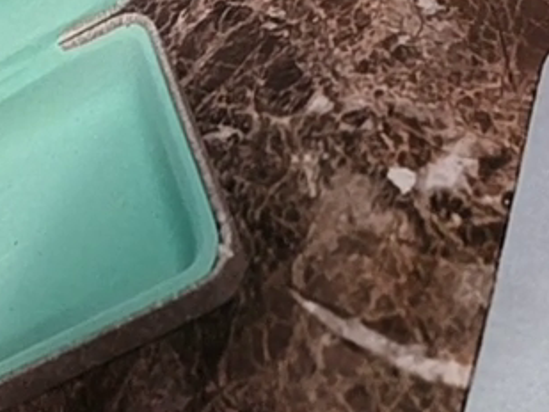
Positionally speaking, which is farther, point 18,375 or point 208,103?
point 208,103

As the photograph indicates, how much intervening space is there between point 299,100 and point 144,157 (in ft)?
0.115

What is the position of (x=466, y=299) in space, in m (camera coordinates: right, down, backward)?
(0.035, 0.017, -0.106)

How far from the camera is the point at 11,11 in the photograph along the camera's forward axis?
116 millimetres

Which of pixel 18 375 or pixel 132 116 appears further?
pixel 132 116

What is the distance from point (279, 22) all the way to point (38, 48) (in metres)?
0.055

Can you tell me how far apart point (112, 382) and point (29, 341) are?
2.1 cm

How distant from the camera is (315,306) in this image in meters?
0.111

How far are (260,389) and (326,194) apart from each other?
40 millimetres

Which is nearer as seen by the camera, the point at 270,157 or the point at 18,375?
the point at 18,375

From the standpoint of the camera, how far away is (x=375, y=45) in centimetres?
13.1

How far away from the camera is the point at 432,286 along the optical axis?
108 millimetres

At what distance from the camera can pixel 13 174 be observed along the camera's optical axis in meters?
0.136

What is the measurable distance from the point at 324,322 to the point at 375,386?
1.5 cm

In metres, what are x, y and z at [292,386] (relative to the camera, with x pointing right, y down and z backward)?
(0.003, 0.032, -0.106)

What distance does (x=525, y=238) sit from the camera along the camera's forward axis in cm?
10.8

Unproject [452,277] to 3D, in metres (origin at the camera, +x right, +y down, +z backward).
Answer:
(0.033, 0.013, -0.108)

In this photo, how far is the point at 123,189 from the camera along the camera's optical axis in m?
0.127

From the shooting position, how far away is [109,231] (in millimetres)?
124

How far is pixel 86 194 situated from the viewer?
129 millimetres

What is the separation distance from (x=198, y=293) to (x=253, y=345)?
0.017 m
